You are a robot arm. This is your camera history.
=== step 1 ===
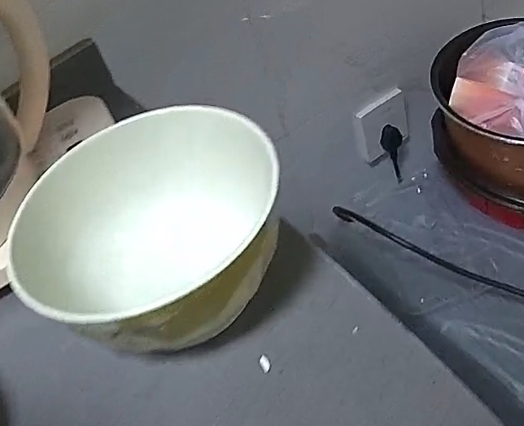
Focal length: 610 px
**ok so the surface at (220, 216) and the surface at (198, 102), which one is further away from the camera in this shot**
It would be the surface at (198, 102).

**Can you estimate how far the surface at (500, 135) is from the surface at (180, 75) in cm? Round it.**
Roughly 32 centimetres in a straight line.

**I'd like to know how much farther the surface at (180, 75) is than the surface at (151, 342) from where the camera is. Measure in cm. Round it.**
It's 33 centimetres deeper.

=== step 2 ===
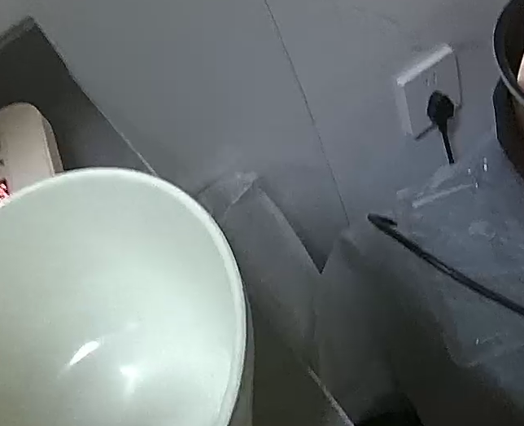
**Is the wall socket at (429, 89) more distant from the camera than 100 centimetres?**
no

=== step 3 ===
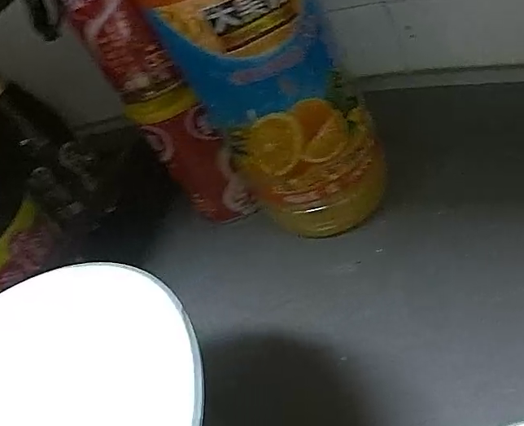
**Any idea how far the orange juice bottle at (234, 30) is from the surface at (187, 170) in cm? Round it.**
My estimate is 13 centimetres.

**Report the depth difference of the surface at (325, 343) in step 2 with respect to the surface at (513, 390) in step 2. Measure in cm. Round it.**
The surface at (325, 343) in step 2 is farther by 18 centimetres.

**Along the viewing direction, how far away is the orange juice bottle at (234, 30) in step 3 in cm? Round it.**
Maybe 26 centimetres.

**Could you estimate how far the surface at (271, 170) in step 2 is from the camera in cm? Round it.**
I'd say 60 centimetres.

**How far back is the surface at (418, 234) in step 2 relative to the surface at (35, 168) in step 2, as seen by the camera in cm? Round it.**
The surface at (418, 234) in step 2 is 22 centimetres farther back.

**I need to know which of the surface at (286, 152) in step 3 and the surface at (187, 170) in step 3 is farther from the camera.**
I'd go with the surface at (187, 170) in step 3.

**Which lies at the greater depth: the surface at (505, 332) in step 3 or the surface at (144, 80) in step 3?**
the surface at (144, 80) in step 3

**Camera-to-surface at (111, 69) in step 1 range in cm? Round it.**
Around 56 centimetres.

